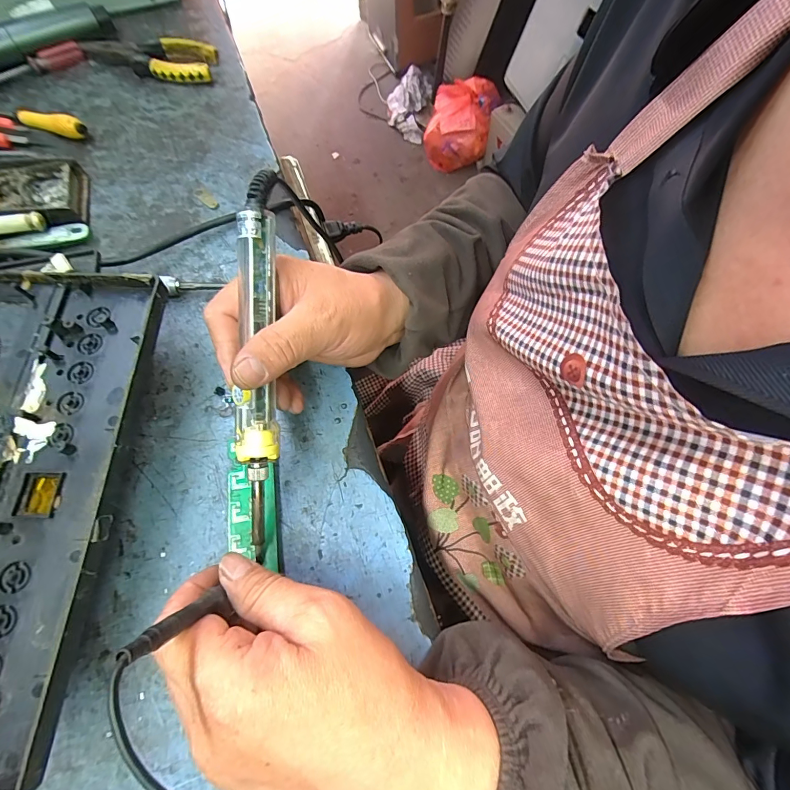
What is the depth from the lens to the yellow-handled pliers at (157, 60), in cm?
45.5
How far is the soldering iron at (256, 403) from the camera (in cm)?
24.0
